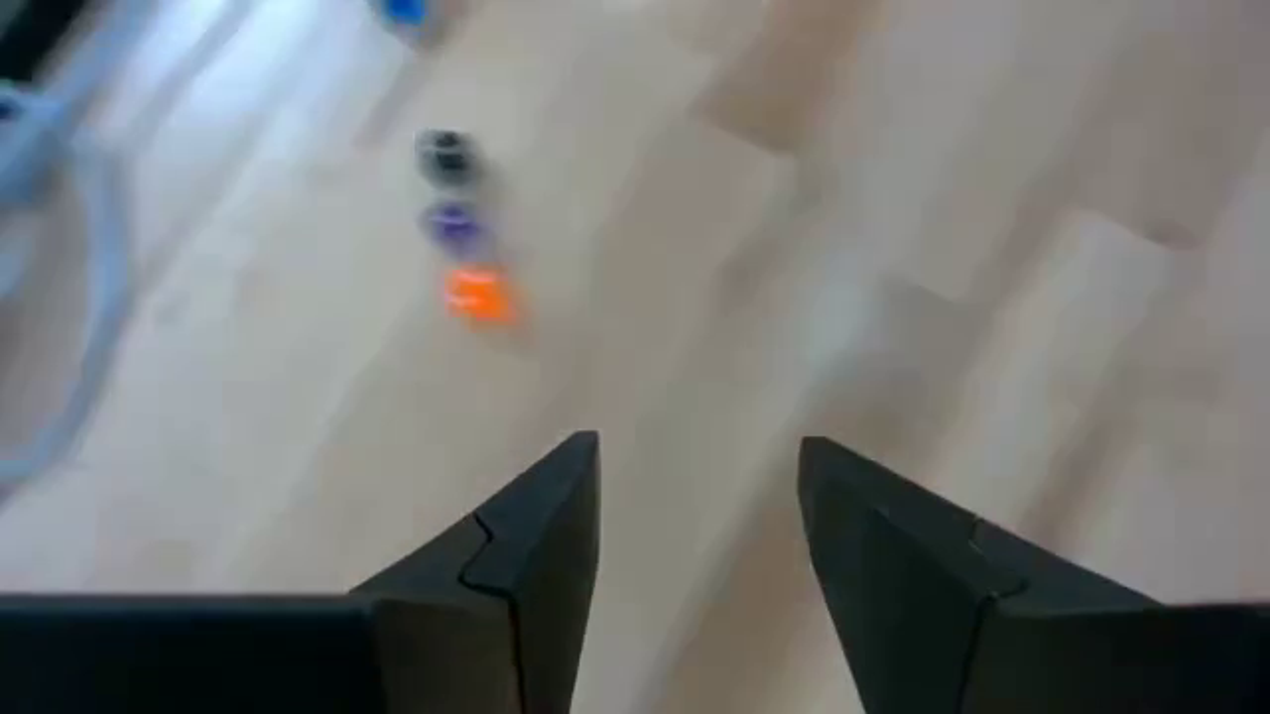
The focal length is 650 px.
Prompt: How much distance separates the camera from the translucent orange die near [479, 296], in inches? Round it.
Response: about 9 in

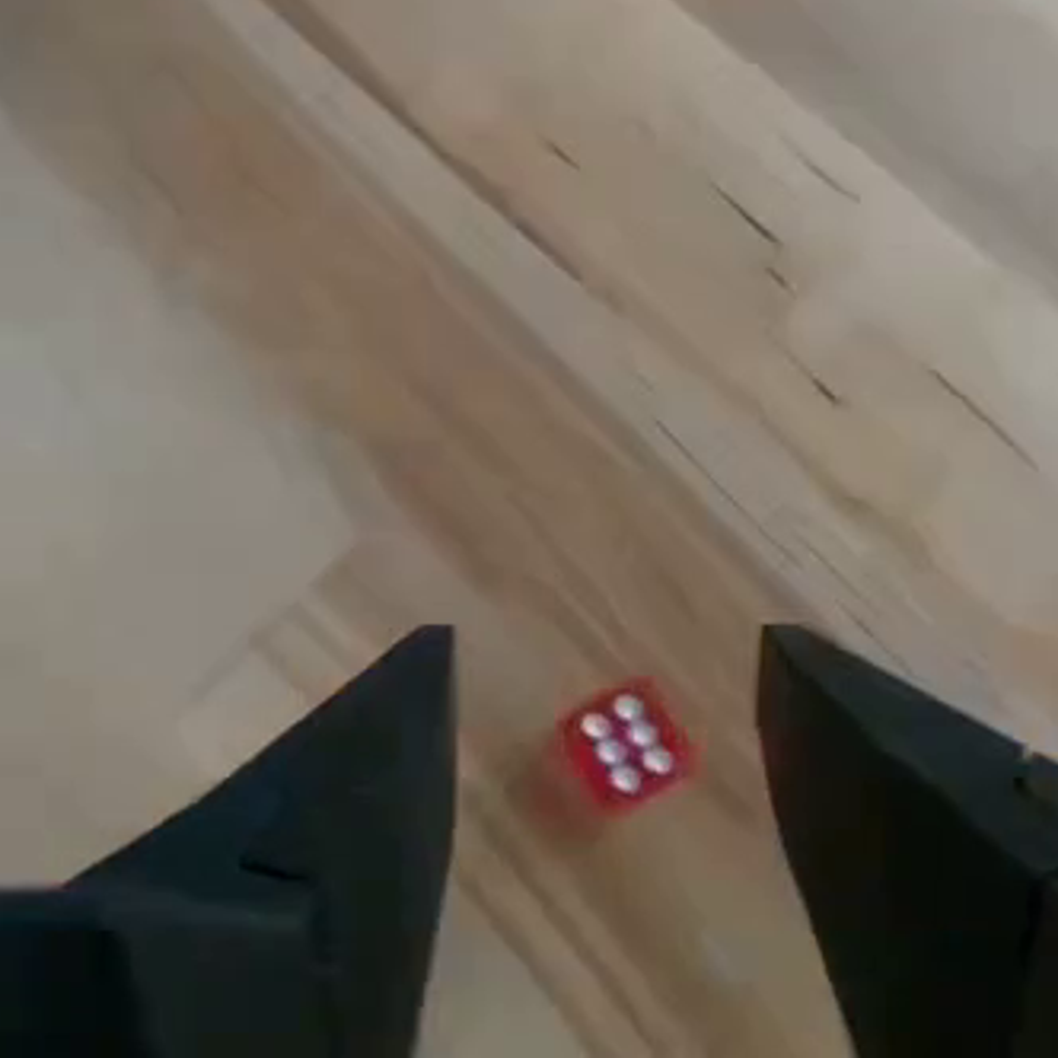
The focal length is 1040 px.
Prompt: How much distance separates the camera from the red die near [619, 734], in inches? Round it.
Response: about 6 in

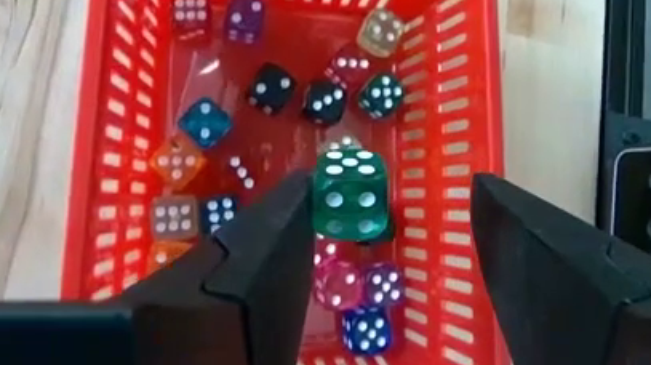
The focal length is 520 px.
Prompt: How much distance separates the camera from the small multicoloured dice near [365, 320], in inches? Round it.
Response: about 7 in

